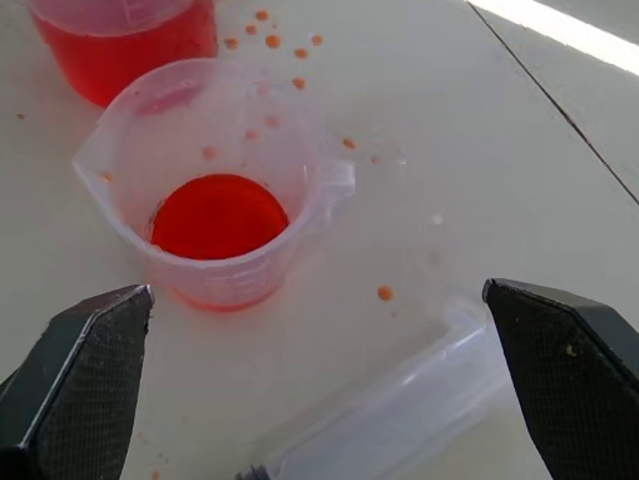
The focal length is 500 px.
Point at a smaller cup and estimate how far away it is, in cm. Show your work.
Position in the image: (217, 214)
Edges: (150, 72), (285, 276)
Size in pixels = √((285 - 150)² + (276 - 72)²) = 245 px
Actual size ≈ 10.2 cm
Depth = focal length · actual size / size in pixels = 500 · 10.2 / 245 = 20.8 cm
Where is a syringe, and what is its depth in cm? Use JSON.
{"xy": [387, 429], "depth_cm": 20.7}
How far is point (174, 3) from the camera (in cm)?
20.6
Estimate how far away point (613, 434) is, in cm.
6.5
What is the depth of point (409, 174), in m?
0.260
